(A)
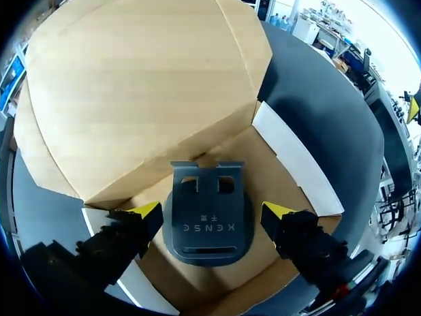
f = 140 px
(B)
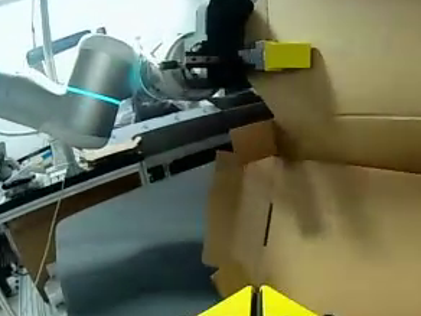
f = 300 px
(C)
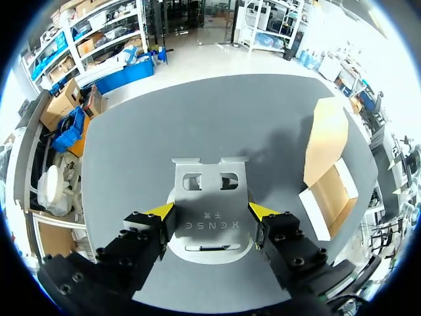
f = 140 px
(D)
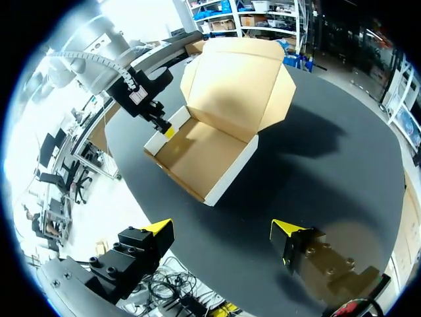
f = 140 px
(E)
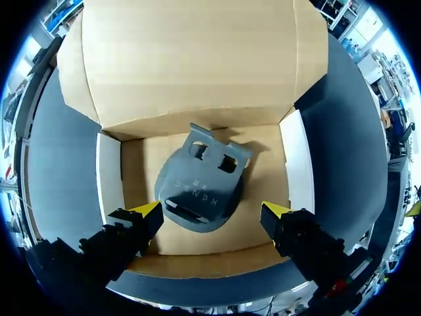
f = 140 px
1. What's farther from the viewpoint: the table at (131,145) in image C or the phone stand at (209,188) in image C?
The table.
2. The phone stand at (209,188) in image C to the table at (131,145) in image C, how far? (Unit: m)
0.283 m.
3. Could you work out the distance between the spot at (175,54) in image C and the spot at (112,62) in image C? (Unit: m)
1.232 m.
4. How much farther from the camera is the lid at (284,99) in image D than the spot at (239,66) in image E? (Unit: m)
0.097 m.
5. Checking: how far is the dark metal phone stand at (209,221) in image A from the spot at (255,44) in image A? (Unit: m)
0.162 m.
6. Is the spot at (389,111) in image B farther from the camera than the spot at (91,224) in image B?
No.
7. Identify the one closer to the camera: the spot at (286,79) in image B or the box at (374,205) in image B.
The box at (374,205) in image B.
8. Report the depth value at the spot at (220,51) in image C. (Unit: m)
2.218 m.
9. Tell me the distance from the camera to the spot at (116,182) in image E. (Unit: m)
0.121 m.
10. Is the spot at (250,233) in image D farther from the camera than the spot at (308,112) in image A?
Yes.
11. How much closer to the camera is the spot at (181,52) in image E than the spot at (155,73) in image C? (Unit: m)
1.629 m.
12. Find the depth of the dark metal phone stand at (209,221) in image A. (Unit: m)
0.099 m.
